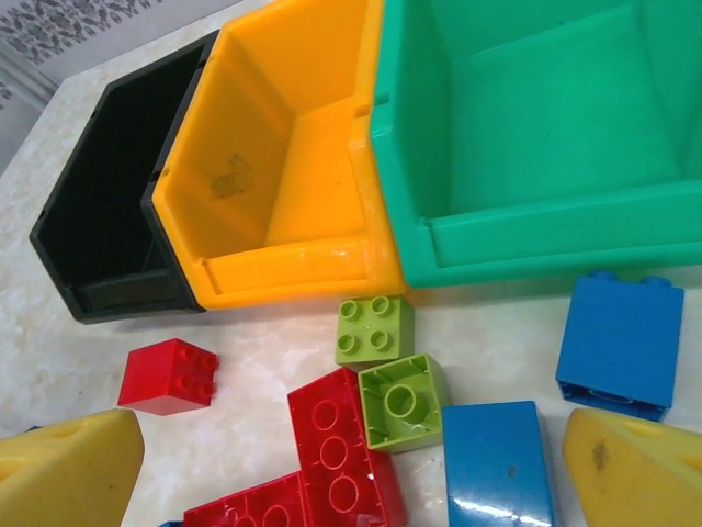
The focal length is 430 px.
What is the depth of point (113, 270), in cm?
31.3
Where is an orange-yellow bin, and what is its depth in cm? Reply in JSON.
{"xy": [269, 203], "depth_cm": 28.8}
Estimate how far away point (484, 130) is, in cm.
23.8
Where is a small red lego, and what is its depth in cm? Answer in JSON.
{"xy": [169, 373], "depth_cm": 22.8}
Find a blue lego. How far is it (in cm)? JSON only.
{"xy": [618, 362], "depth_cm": 13.5}
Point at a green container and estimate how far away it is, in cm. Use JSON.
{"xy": [538, 123], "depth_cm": 22.5}
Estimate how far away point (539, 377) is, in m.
0.173
